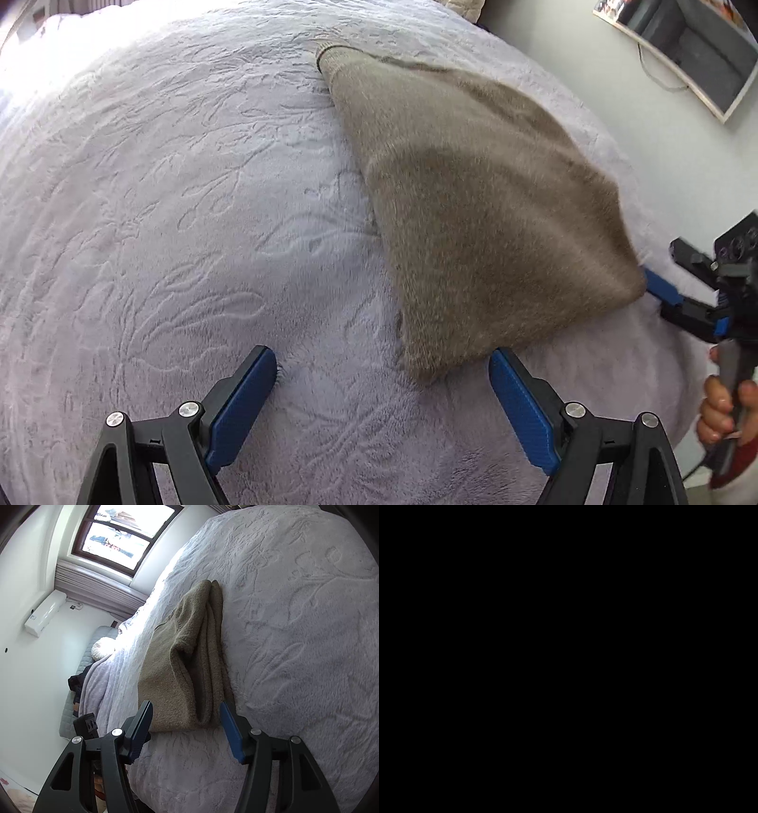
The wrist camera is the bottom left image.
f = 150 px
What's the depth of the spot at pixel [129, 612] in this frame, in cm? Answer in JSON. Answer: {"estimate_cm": 233.5}
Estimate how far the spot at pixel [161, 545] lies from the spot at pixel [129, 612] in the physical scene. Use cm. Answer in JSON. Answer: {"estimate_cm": 132.0}
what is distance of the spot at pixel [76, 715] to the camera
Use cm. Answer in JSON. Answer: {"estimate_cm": 108.5}
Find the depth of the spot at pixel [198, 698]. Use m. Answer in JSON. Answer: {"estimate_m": 0.153}
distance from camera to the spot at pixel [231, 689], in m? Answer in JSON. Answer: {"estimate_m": 0.138}
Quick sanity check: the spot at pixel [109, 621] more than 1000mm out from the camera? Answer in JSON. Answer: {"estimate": true}
